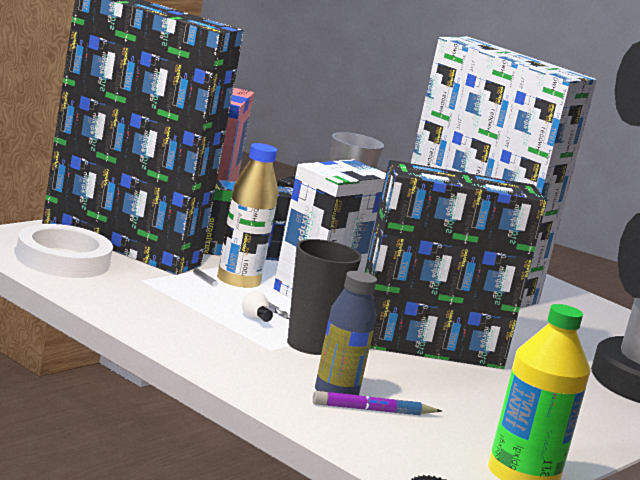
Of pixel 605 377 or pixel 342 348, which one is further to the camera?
pixel 605 377

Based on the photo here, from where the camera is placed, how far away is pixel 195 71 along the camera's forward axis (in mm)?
1653

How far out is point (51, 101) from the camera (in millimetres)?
3143

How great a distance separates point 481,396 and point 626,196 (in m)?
3.507

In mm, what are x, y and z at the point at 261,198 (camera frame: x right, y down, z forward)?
(-66, -47, 1689)

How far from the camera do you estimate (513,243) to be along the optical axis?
5.223 feet

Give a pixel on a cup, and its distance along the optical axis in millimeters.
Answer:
[317, 290], 1543 millimeters

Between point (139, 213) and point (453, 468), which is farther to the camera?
point (139, 213)

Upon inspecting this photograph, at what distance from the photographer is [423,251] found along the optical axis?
1587 millimetres

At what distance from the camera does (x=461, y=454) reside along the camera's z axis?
1411 millimetres

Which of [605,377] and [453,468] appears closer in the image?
[453,468]

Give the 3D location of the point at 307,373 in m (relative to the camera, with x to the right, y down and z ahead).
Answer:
(-0.013, 0.136, 1.523)

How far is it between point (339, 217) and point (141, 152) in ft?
0.788

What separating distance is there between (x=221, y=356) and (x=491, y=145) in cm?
49.1

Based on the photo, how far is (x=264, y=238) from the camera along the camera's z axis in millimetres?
1712

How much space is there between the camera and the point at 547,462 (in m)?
1.361

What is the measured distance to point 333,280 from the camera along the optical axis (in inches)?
60.57

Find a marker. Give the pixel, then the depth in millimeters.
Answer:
(371,403), 1459 millimeters

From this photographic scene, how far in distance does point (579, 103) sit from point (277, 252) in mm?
406
